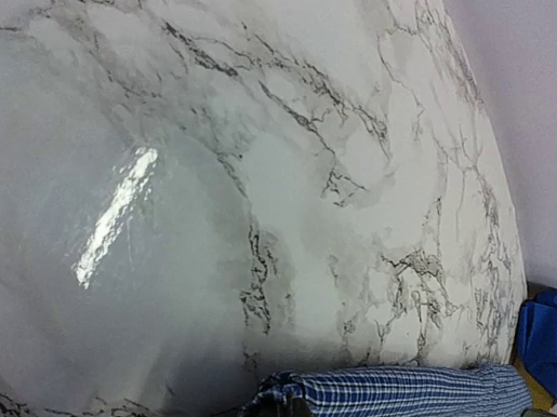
[request] Depth reading at the surface at (337, 227) in centimeters?
[reply] 16.1 centimeters
[request] Please tell me the depth of the surface at (115, 368) as seen from the camera. Give it in centimeters.
[reply] 9.5 centimeters
[request] What distance separates the surface at (173, 222) from the surface at (337, 227) in centimeters?
[reply] 7.9 centimeters
[request] Ranking the surface at (173, 222) and the surface at (430, 12) by distance from the camera, which comes out farther?
[reply] the surface at (430, 12)
[request] the surface at (394, 312) vs the surface at (178, 42), which is further away
[reply] the surface at (394, 312)
